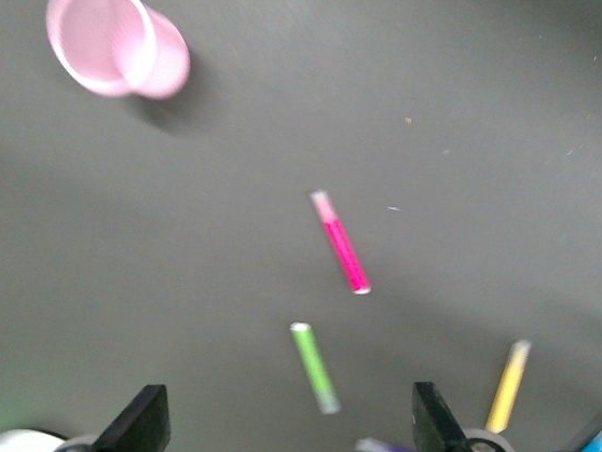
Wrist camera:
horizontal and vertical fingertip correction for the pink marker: Right: 0.040 metres, up: 0.036 metres.
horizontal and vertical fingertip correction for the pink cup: Left: 0.197 metres, up: 0.252 metres.
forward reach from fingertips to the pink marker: 0.331 metres.
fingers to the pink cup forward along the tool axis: 0.296 metres.
